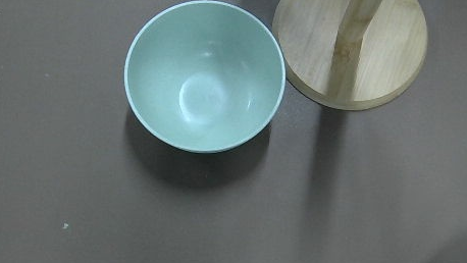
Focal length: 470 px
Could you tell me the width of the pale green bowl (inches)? Something like 5.2 inches.
